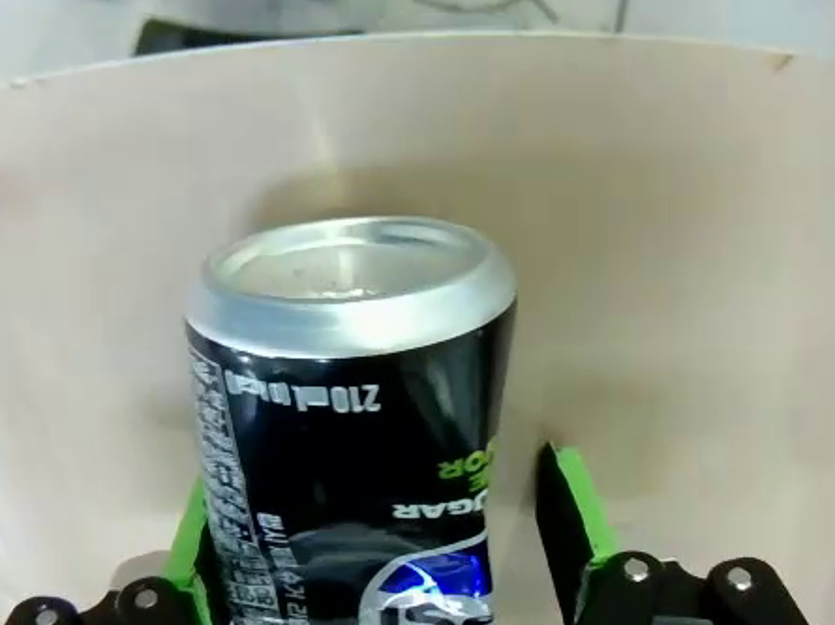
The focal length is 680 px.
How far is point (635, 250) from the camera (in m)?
0.124
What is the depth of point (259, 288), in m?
0.100
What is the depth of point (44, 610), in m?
0.094
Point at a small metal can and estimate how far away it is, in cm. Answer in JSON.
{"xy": [349, 338], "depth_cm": 8.6}
